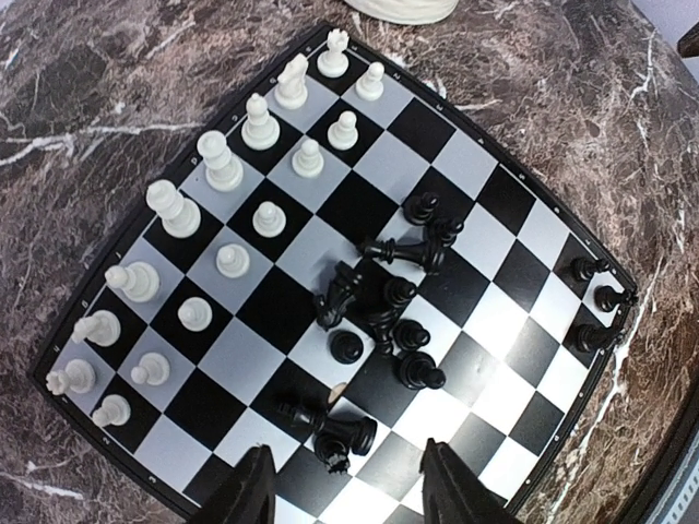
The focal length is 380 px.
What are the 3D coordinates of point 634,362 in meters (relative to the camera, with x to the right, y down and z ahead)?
(0.227, 0.077, 0.220)

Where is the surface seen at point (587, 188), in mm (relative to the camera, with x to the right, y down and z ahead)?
(183, -55, 232)

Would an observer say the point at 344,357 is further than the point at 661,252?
No

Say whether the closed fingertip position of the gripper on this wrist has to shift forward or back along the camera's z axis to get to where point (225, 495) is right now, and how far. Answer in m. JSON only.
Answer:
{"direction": "back", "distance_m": 0.026}

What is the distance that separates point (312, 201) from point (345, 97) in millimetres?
65

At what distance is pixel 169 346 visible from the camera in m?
0.167

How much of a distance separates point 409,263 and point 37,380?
0.215 metres

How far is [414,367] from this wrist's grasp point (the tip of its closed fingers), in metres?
0.086

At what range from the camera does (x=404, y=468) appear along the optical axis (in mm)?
174

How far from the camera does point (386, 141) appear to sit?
0.196m

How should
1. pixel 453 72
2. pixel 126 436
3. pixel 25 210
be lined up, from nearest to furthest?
1. pixel 126 436
2. pixel 25 210
3. pixel 453 72

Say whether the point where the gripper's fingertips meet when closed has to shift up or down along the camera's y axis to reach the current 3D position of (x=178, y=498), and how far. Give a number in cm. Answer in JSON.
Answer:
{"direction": "down", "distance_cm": 6.9}

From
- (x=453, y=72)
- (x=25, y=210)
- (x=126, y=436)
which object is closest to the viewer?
(x=126, y=436)

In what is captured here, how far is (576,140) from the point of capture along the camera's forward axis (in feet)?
0.779

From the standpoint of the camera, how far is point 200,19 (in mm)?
211

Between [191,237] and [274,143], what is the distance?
6.4 cm

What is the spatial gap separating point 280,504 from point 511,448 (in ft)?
0.433

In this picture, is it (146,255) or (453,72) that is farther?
(453,72)

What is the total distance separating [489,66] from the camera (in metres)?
0.235

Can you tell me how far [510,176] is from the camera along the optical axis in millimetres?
205

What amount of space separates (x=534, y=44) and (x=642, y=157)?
0.456ft

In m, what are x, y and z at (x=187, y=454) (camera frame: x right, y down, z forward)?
(-0.077, 0.096, 0.161)

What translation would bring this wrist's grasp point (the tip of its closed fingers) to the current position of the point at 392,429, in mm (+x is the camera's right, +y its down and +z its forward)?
(24, 30, 83)

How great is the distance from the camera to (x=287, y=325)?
0.176m

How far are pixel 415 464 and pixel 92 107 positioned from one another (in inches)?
11.39

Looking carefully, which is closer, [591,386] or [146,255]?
[146,255]

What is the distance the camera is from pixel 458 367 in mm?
184
